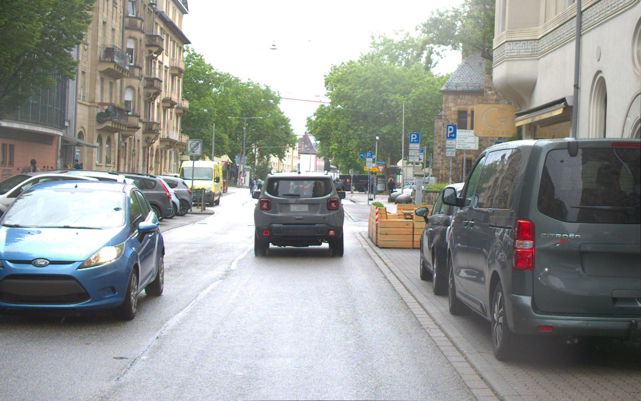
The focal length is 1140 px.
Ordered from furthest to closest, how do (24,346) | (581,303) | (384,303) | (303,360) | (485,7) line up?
(485,7) → (384,303) → (24,346) → (303,360) → (581,303)

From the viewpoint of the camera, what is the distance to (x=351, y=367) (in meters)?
9.38

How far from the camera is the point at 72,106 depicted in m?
61.2

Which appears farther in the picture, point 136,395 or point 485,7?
point 485,7

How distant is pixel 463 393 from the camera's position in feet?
27.0

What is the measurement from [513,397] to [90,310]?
483 centimetres

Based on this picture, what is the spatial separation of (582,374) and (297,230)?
42.8 feet

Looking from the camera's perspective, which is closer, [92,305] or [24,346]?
[24,346]

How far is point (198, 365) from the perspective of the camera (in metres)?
9.45

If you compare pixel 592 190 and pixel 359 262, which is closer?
pixel 592 190

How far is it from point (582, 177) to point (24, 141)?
48586 millimetres

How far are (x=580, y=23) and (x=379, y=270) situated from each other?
30.0ft

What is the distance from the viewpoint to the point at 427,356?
988 centimetres

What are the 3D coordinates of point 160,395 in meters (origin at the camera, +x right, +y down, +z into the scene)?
(-1.11, 1.39, 8.04)

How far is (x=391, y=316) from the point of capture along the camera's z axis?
1278 cm

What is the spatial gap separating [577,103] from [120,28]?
55500 mm

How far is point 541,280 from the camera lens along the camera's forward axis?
29.5 ft

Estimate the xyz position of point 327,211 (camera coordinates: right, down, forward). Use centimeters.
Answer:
(17, 29, 2185)

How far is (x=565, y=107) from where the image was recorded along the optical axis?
25.4 m

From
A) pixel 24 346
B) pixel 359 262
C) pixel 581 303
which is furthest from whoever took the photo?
pixel 359 262

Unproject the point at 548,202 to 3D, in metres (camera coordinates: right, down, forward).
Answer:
(1.83, 0.05, 9.07)

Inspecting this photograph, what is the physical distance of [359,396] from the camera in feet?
26.6

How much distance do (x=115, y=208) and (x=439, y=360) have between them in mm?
5204
